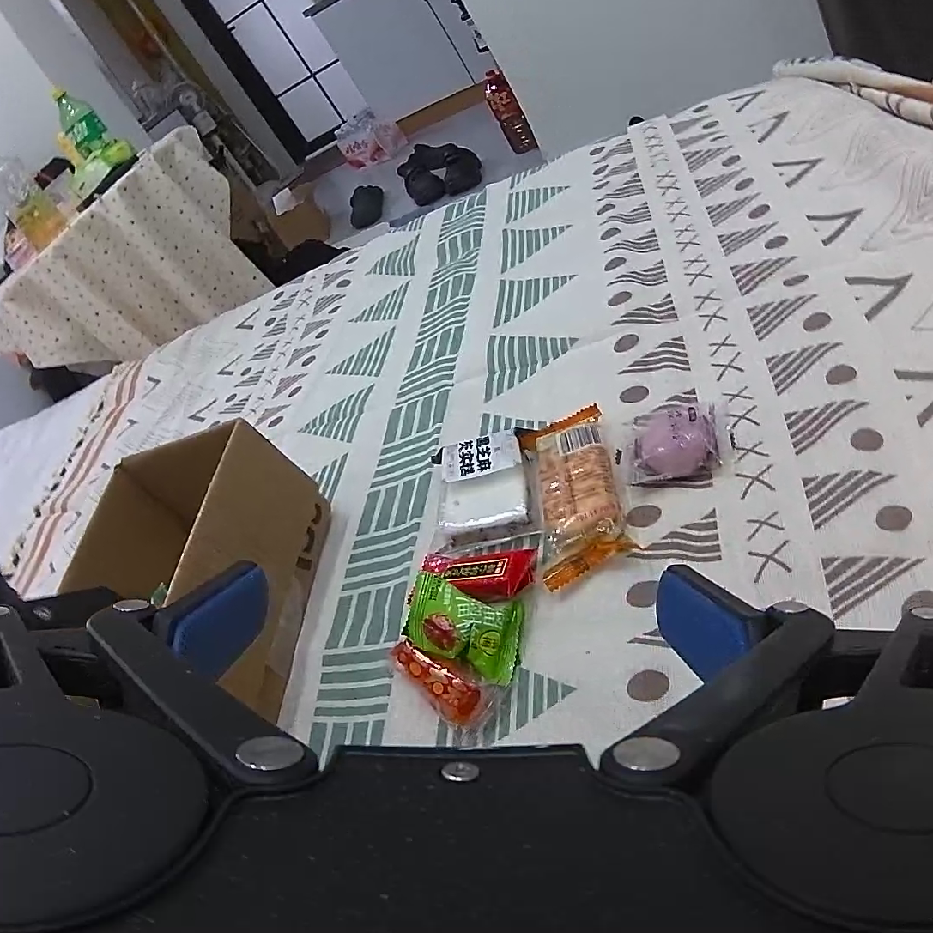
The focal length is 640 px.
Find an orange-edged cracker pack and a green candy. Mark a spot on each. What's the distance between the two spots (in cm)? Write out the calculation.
Orange-edged cracker pack: pixel (582, 513), depth ≈ 29.3 cm
Green candy: pixel (453, 626), depth ≈ 28.1 cm
Offset across the image ≈ 7.8 cm
Depth offset = 29.3 − 28.1 = 1.2 cm
Total distance = √(offset across the image² + depth offset²) = √(7.8² + 1.2²) = 7.9 cm
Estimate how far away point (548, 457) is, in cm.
33.3
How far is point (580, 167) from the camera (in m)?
0.606
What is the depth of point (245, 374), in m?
0.699
